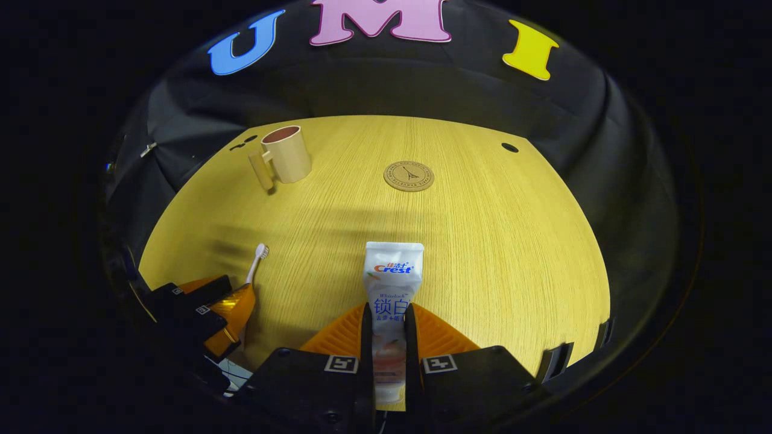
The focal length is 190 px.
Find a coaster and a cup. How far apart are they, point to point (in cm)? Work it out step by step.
Coaster: pixel (408, 175), depth ≈ 32.7 cm
Cup: pixel (285, 152), depth ≈ 27.7 cm
Offset in the image plane ≈ 21.4 cm
Depth offset = 32.7 - 27.7 = 5.0 cm
Distance = sqrt(offset in the image plane^2 + depth offset^2) = sqrt(21.4^2 + 5.0^2) = 22.0 cm
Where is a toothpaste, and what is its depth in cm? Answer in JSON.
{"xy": [392, 273], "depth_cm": 12.5}
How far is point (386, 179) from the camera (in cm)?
32.1
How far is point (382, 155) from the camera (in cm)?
37.7
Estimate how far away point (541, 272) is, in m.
0.204
